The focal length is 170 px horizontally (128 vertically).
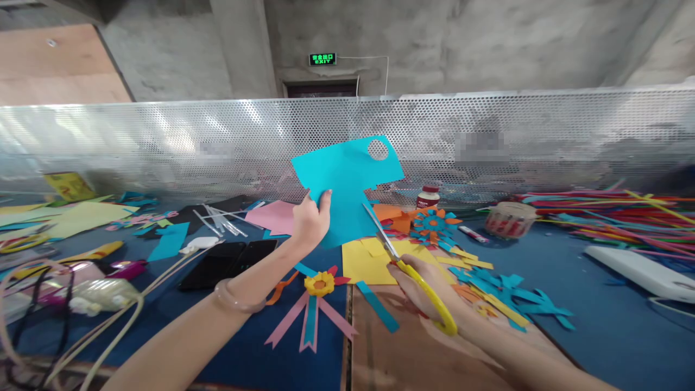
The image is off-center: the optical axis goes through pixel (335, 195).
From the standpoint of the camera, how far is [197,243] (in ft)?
1.381

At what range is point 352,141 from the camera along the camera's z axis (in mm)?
283

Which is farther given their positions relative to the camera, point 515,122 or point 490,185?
point 490,185

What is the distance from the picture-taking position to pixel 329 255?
0.392 m

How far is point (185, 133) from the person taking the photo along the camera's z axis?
99.6 cm

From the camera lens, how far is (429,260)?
384 millimetres

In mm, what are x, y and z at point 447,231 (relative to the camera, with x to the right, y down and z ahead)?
(300, 128, 459)

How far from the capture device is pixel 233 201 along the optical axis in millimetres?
732

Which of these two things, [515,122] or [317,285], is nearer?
[317,285]

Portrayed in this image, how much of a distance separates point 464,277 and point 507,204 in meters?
0.315

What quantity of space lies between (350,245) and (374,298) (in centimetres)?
15.7

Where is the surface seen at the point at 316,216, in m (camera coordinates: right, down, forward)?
(-0.030, 0.042, 0.260)

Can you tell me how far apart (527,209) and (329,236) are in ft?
1.748

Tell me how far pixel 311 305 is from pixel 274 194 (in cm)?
62.7

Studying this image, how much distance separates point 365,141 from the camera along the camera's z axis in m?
0.293

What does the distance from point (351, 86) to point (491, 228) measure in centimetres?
259.6

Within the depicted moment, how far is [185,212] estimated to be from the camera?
25.41 inches

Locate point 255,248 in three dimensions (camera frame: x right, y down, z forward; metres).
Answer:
(-0.196, 0.170, 0.418)

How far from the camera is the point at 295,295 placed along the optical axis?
11.86 inches

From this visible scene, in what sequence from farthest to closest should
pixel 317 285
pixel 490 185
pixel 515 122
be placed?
1. pixel 490 185
2. pixel 515 122
3. pixel 317 285

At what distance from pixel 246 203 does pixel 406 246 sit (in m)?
0.668

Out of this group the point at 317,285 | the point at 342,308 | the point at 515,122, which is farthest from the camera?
the point at 515,122

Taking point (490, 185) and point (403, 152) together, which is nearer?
point (403, 152)
